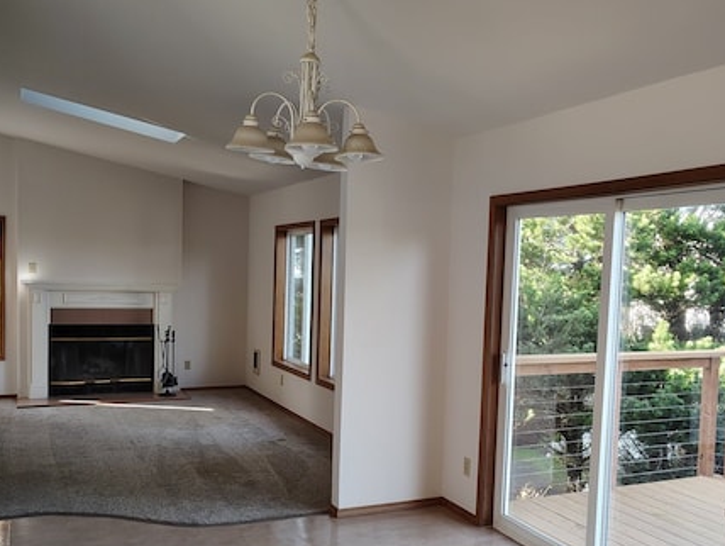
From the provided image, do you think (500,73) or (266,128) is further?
(266,128)

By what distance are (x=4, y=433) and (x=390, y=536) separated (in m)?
4.02

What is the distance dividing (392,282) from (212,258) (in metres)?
4.84

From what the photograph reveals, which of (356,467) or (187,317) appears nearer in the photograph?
(356,467)

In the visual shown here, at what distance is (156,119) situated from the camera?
19.1ft

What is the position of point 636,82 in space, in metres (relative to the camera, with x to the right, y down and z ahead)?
(1.21, -0.84, 3.34)

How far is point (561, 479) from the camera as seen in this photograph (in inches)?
156

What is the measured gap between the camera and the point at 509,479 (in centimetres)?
437

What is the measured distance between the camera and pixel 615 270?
3627 mm

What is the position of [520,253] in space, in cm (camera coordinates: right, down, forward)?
(92, -11, 437)

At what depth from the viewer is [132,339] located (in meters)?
8.67

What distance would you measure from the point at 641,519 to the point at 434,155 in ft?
8.13

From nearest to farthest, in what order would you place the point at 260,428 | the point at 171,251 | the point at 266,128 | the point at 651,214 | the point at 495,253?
the point at 651,214
the point at 495,253
the point at 266,128
the point at 260,428
the point at 171,251

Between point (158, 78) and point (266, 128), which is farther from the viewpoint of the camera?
point (266, 128)

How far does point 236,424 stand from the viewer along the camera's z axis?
715cm

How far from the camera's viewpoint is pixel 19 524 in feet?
14.4

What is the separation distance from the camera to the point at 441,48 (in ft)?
11.3

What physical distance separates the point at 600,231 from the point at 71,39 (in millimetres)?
3052

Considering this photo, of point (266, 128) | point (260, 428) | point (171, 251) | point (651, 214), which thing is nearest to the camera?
point (651, 214)

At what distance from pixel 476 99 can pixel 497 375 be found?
1.58 meters

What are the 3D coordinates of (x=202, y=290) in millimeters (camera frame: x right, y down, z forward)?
(-1894, 220, 9064)

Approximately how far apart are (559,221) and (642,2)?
155cm

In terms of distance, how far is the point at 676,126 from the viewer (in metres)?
3.20
